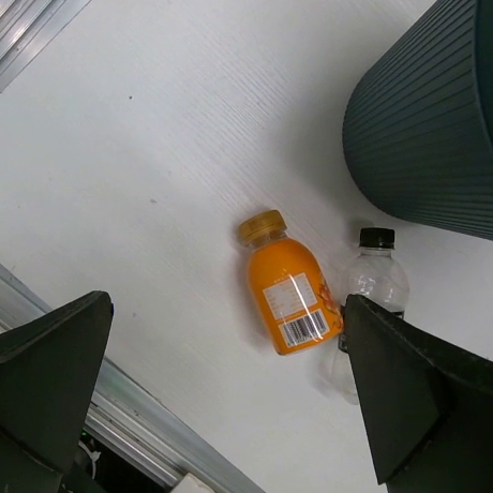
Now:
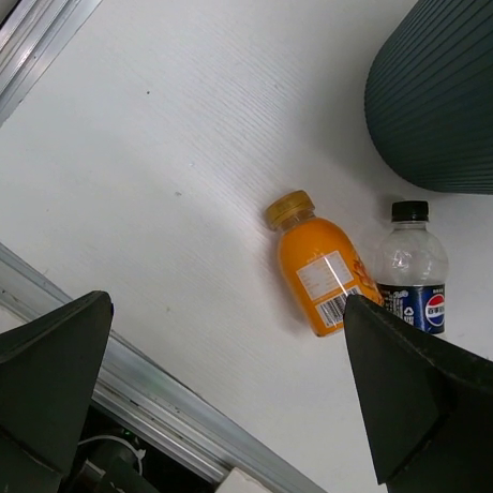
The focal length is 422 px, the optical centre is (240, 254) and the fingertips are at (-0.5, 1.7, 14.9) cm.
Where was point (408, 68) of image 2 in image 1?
[385, 104]
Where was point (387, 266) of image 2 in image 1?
[351, 288]
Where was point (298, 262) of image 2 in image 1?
[266, 281]
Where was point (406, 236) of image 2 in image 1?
[372, 261]
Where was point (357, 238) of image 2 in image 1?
[325, 259]
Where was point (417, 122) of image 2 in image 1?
[388, 157]
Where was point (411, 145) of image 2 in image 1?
[381, 176]
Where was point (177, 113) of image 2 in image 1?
[158, 121]
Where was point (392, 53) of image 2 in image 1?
[373, 84]
